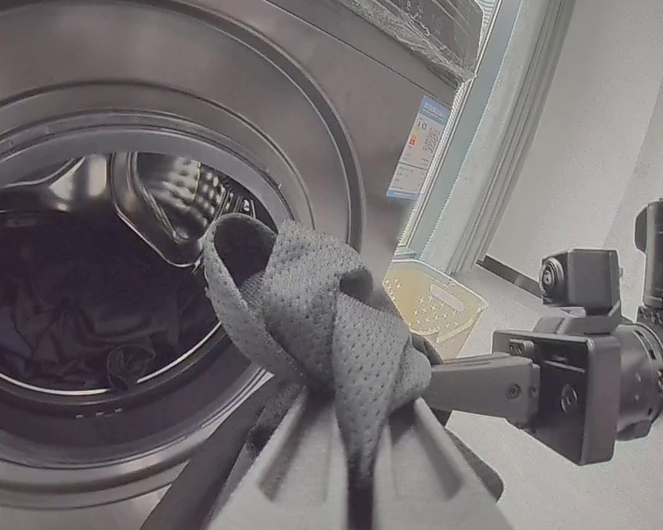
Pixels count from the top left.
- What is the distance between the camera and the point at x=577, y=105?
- Approximately 1908 mm.
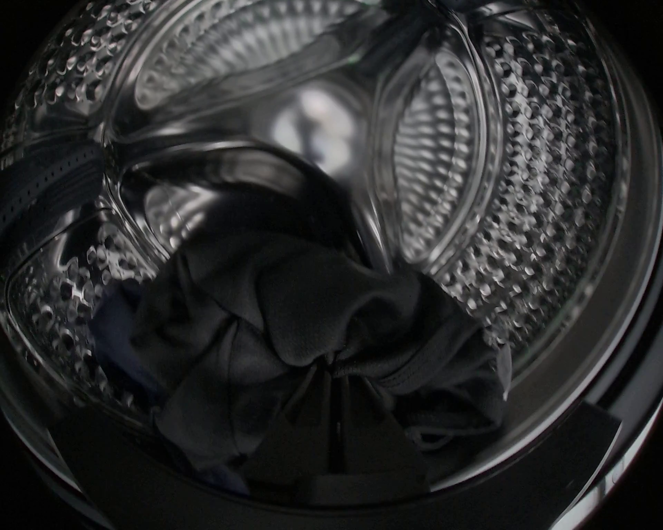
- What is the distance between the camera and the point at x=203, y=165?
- Approximately 137 mm.
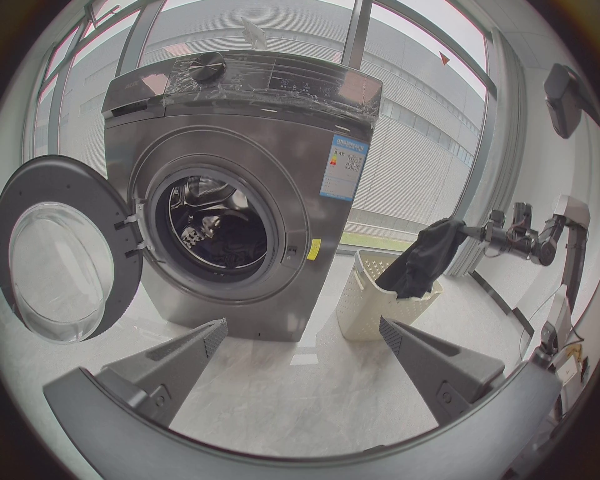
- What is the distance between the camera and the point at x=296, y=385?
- Approximately 451 mm.
